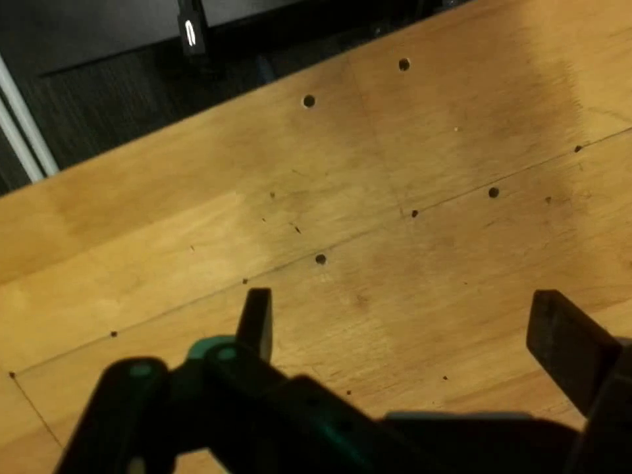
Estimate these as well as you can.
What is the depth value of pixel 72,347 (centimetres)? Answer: Close to 43.6 centimetres.
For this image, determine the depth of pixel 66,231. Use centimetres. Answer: It's about 40.8 centimetres away.
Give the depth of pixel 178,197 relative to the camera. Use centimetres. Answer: 40.5 centimetres.
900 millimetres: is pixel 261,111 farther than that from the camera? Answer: no
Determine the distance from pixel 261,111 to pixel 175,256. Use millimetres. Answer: 144 millimetres
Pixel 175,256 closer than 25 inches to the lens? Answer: yes
